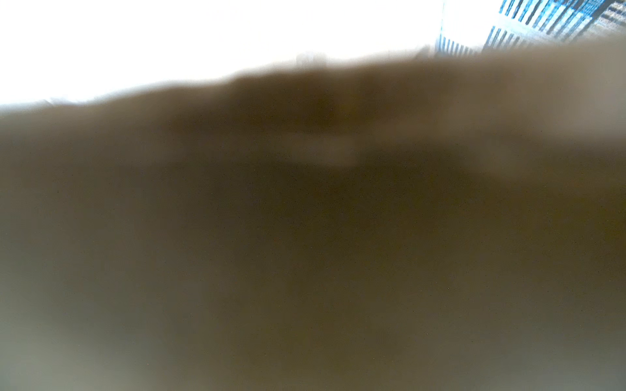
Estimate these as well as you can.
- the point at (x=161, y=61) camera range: 226 millimeters.
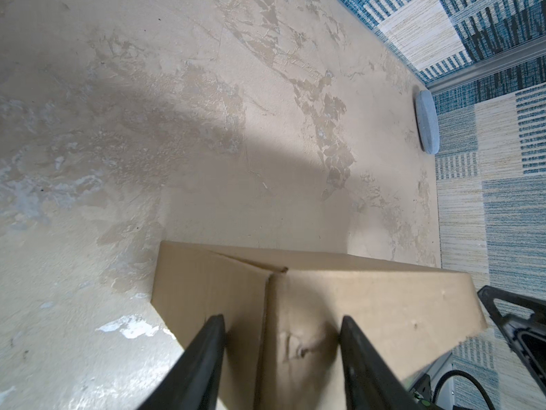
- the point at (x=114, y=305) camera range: 188 millimeters.
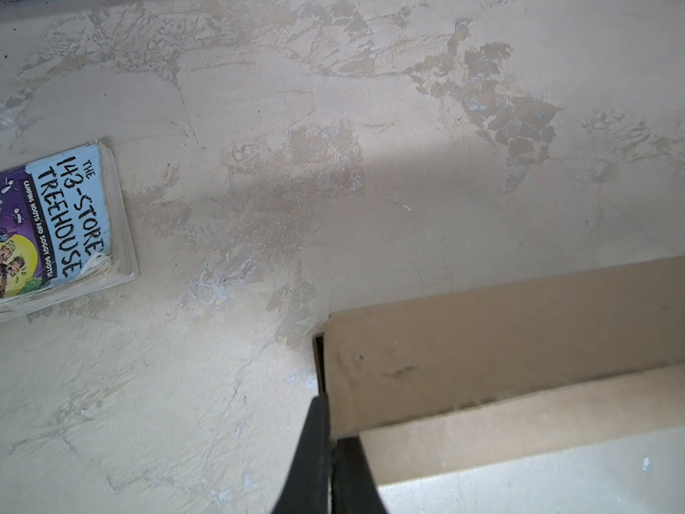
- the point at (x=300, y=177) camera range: 291 millimeters.
